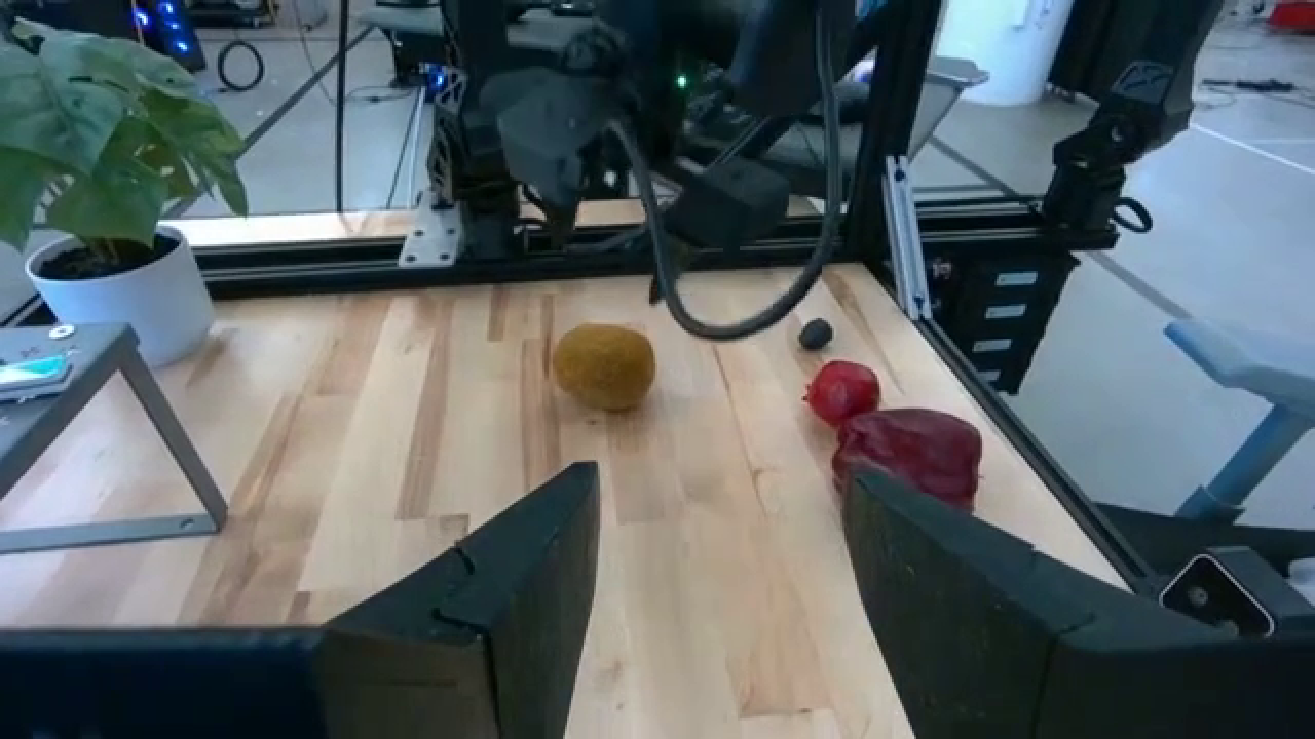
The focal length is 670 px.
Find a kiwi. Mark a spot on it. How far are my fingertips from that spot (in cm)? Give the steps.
Where the fingertips would meet: pixel (725, 492), depth ≈ 11.0 cm
Kiwi: pixel (603, 368), depth ≈ 45.0 cm
Forward = object depth - fingertip depth = 45.0 - 11.0 = 34.0 cm
Right of the fingertips ≈ -5.1 cm
Down from the fingertips ≈ -2.4 cm
Total distance = sqrt(forward^2 + right^2 + down^2) = sqrt(34.0^2 + (-5.1)^2 + (-2.4)^2) = 34.5 cm
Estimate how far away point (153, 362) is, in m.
0.500
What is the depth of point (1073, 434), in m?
1.761
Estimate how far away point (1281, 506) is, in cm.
137.2
